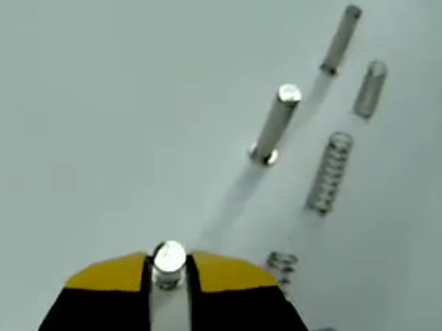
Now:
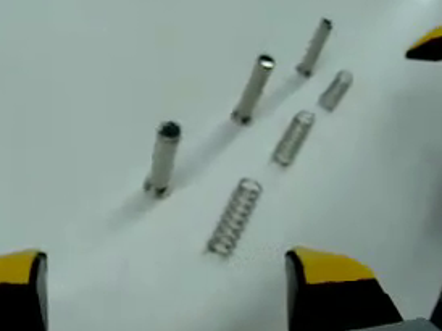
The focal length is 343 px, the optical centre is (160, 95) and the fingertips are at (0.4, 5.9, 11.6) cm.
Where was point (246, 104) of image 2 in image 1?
[266, 144]
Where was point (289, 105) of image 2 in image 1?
[320, 120]
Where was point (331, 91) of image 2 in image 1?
[366, 91]
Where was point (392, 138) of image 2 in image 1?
[440, 136]
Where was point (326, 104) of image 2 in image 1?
[362, 111]
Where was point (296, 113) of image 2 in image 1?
[329, 135]
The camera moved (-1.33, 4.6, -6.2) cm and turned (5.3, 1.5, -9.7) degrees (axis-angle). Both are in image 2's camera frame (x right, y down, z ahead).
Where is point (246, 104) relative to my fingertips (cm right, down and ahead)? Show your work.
In image 1: (266, 144)
Lens distortion: small
Without the rotation = (266, 144) rotated by (-5.3, -1.5, 9.7) degrees = (246, 193)
Disparity in y = 193 - 104 = 89 px
Pixels from centre = 193 - 95 = 98 px
Depth = (focal length × move down - pixels from centre × move ahead) / disparity = (343 × 4.6 - 98 × (-6.2)) / 89 = (1577.8 - (-607.6)) / 89 = 2185.4 / 89 = 24.6 cm
Right of the camera = (x - centre x) × depth / focal length = (246 - 160) × 24.6 / 343 = 6.2 cm
Down from the camera = (y - centre y) × depth / focal length = (104 - 95) × 24.6 / 343 = 0.6 cm
Offset = (right, down, depth) - fingertips = (6.2, 0.6, 24.6) - (0.4, 5.9, 11.6) = (5.8, -5.3, 13.0) cm
Is that point where the fingertips would close? no
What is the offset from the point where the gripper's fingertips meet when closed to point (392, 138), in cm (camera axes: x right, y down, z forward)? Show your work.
In image 1: (440, 136)
Lens distortion: too large to triangulate
Depth by eye ≈ 26.1 cm
Right of the camera ≈ 21.4 cm
Down from the camera ≈ 3.9 cm
Offset = (right, down, depth) - fingertips = (21.4, 3.9, 26.1) - (0.4, 5.9, 11.6) = (21.0, -2.0, 14.5) cm
Is that point where the fingertips would close? no
